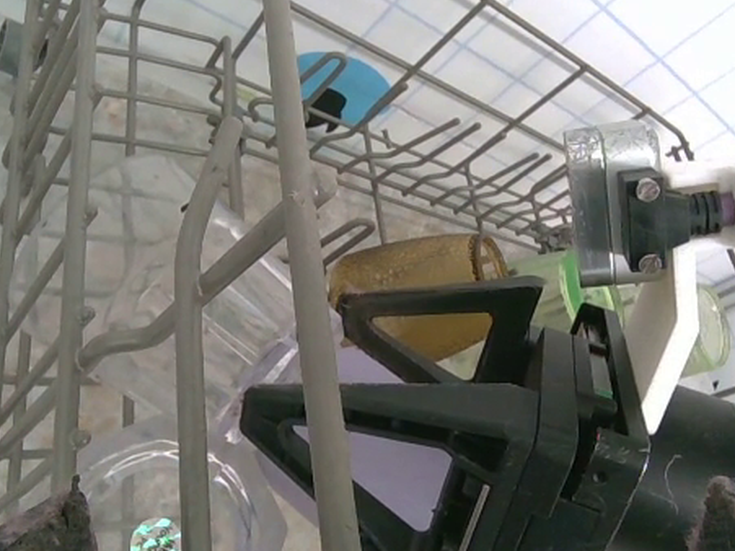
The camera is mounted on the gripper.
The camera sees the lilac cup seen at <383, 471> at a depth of 19.8 cm.
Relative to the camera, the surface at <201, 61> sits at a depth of 46.0 cm.
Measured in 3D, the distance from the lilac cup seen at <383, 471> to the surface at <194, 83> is 33.7 cm.
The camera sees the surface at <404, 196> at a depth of 53.6 cm.
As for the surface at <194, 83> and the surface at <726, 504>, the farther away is the surface at <194, 83>.
